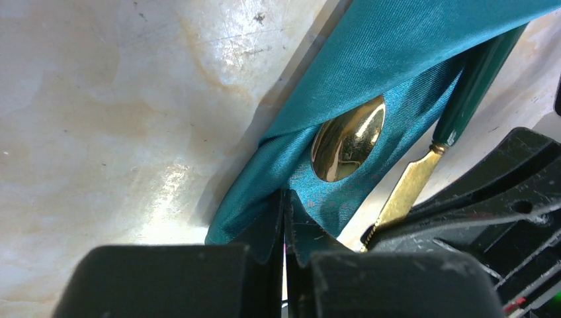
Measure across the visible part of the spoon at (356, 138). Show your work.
Actual size ≈ 3.8 cm
Edges: (312, 161), (381, 126)
Size in pixels = √((381 - 312)² + (161 - 126)²) = 77 px
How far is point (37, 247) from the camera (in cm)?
10.9
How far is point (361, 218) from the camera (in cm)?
22.7
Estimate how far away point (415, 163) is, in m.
0.137
